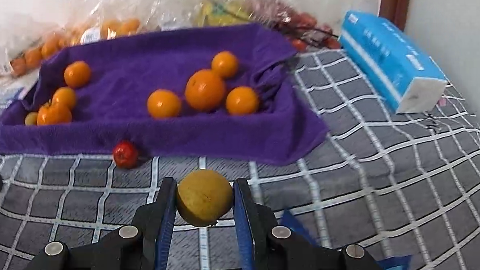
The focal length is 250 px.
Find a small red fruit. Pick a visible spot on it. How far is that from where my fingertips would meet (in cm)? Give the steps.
Where the fingertips would meet: pixel (206, 190), depth ≈ 12.9 cm
Small red fruit: pixel (126, 153), depth ≈ 20.7 cm
Forward = object depth - fingertip depth = 20.7 - 12.9 = 7.8 cm
Right of the fingertips ≈ -6.9 cm
Down from the fingertips ≈ -0.9 cm
Total distance = √(forward² + right² + down²) = √(7.8² + (-6.9)² + (-0.9)²) = 10.5 cm
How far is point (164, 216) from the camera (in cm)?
8.8
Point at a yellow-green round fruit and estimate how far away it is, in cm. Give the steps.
Position in the image: (205, 202)
Edges: (181, 217), (224, 177)
Size in pixels = √((224 - 181)² + (217 - 177)²) = 59 px
True size ≈ 2.7 cm
Distance = focal length · true size / size in pixels = 250 · 2.7 / 59 = 11.4 cm
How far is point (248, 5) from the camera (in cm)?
34.7
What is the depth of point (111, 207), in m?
0.19
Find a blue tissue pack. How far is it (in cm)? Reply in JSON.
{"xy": [388, 58], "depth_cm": 22.0}
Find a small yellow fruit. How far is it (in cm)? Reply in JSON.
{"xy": [30, 117], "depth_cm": 25.6}
